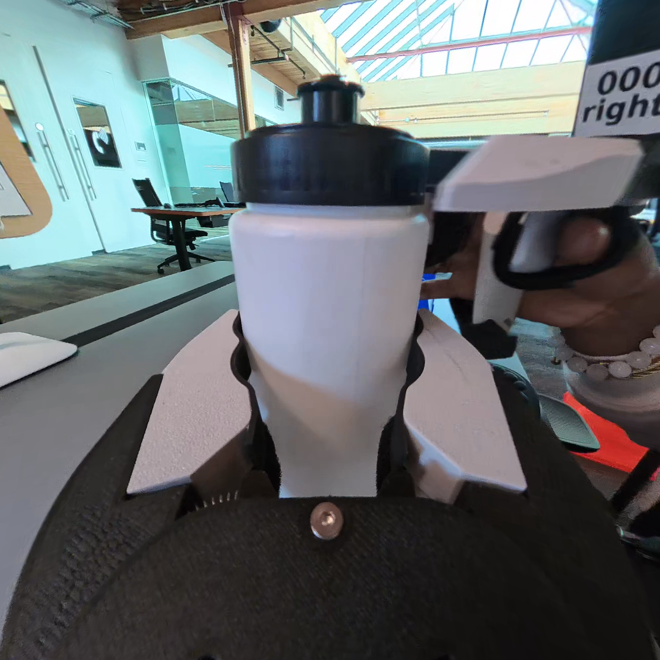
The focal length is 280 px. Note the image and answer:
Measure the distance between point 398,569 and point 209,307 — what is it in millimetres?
539

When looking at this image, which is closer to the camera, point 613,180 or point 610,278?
point 613,180

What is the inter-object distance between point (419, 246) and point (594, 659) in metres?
0.09

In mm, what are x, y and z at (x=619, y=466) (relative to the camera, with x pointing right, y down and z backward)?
(1057, 498, -1010)

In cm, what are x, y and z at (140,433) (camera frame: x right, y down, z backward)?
(-4.7, 2.6, -6.9)

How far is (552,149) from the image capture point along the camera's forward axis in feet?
0.21

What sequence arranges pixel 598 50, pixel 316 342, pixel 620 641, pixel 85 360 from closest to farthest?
pixel 620 641 < pixel 316 342 < pixel 598 50 < pixel 85 360

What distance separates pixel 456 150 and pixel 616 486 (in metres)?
1.41

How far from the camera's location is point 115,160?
4.19 metres

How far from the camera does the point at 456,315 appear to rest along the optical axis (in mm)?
171

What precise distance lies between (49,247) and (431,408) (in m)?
5.27

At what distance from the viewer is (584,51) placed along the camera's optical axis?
456.8cm

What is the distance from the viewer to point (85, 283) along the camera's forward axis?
2.91 metres

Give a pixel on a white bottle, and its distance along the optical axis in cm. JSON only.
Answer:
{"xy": [328, 303], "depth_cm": 8.2}

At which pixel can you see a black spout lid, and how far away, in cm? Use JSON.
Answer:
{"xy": [328, 167], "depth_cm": 6.9}

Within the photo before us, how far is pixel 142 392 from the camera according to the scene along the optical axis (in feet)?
0.27

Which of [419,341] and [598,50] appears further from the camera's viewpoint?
[598,50]

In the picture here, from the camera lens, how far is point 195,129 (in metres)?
4.82

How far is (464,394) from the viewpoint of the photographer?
80mm
